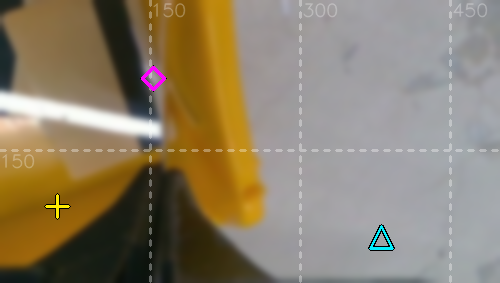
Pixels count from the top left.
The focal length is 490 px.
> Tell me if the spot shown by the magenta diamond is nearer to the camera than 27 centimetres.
yes
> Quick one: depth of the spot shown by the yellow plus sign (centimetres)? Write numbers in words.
twenty-three centimetres
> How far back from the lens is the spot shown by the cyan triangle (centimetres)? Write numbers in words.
thirty-eight centimetres
